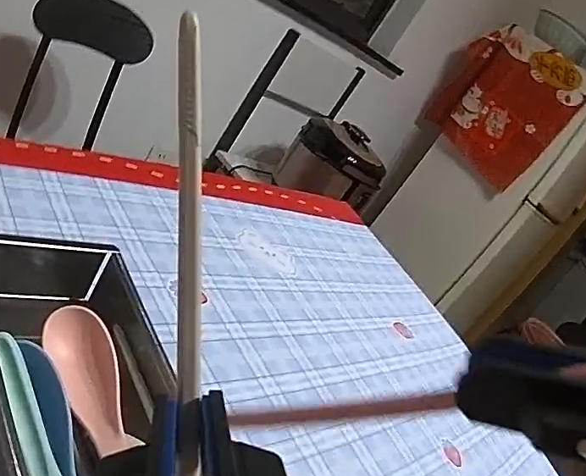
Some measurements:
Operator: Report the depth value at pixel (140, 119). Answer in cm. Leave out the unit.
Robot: 132.4
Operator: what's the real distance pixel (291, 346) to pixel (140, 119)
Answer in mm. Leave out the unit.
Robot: 1081
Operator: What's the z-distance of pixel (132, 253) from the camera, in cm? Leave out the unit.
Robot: 37.2
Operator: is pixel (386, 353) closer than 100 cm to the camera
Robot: yes
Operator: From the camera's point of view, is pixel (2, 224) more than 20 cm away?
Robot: yes
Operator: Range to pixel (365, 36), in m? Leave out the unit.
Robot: 1.712
